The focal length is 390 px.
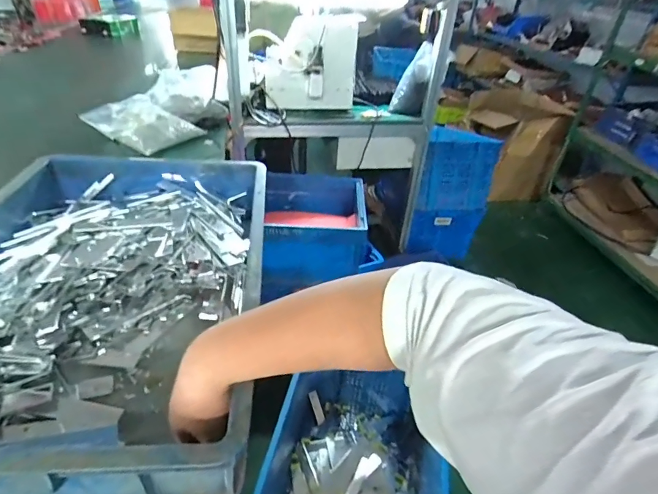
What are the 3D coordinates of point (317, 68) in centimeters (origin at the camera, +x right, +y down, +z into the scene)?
(-4.3, -63.5, 140.6)

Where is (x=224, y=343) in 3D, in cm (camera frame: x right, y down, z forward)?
(-10.3, 9.5, 38.8)

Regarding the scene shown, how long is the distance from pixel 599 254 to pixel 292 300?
2.111 m

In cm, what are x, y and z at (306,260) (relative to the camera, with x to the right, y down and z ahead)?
(-7.4, 4.4, 131.0)

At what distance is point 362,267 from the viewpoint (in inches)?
55.81

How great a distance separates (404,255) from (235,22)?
1.223 meters

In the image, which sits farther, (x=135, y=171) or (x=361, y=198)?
(x=361, y=198)

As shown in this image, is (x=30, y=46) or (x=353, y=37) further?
(x=30, y=46)

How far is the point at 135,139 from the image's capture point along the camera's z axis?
1.113m

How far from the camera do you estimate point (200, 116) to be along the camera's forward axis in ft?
4.371

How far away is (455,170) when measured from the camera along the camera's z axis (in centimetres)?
179.8

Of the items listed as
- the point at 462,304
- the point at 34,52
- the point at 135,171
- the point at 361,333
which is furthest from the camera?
the point at 34,52

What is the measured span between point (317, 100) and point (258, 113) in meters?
0.263

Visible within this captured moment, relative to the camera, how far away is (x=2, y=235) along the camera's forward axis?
23.97 inches

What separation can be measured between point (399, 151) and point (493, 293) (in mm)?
1493

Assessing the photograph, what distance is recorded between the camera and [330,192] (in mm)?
1503

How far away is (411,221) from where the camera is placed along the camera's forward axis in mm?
1868

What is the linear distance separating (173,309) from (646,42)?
2.579m

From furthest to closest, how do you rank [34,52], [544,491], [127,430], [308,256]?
1. [34,52]
2. [308,256]
3. [127,430]
4. [544,491]

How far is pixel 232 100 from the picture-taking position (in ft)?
4.529

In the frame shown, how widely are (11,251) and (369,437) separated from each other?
1054mm

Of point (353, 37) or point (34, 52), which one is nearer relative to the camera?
point (353, 37)

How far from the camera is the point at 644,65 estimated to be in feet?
6.540
